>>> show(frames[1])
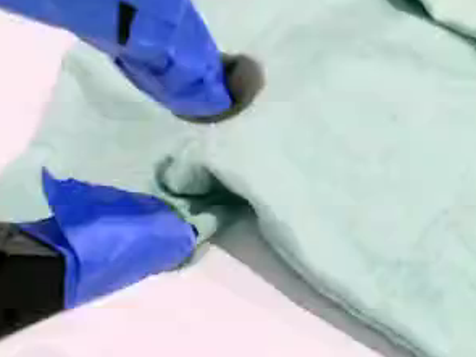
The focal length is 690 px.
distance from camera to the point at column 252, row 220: 20.0 cm.
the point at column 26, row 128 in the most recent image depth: 25.5 cm.
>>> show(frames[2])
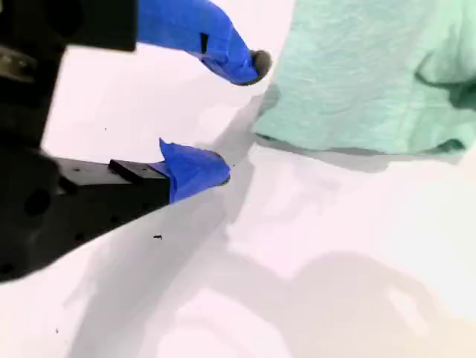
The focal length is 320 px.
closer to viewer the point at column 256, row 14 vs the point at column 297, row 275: The point at column 297, row 275.
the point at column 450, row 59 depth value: 12.4 cm.
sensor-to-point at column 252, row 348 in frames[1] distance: 15.8 cm.
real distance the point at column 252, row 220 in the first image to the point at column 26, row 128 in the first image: 10.2 cm.
